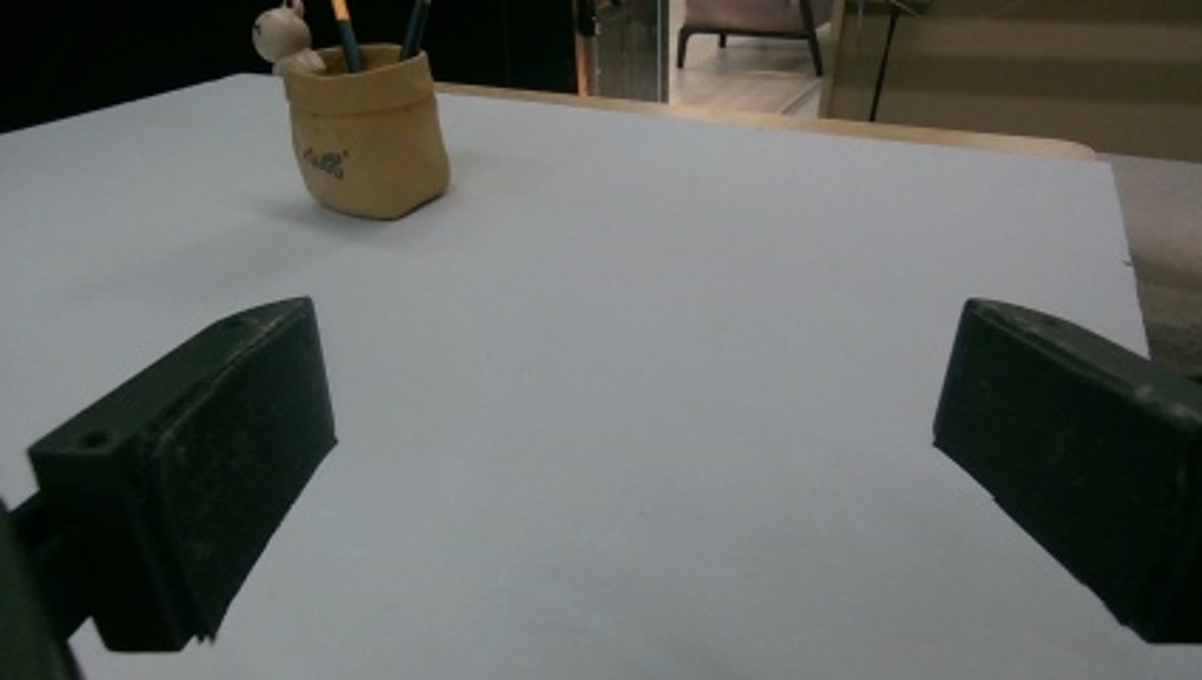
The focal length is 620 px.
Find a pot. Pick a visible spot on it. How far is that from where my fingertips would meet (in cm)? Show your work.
Where the fingertips would meet: at (648, 375), depth ≈ 11.2 cm
Pot: at (367, 134), depth ≈ 30.8 cm
Ahead = object depth - fingertip depth = 30.8 - 11.2 = 19.6 cm
Right of the fingertips ≈ -12.5 cm
Down from the fingertips ≈ -10.9 cm
Straight-line distance = sqrt(ahead^2 + right^2 + down^2) = sqrt(19.6^2 + (-12.5)^2 + (-10.9)^2) = 25.7 cm
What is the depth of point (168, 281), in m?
0.295
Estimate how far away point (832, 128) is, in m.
0.461
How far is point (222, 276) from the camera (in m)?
0.297
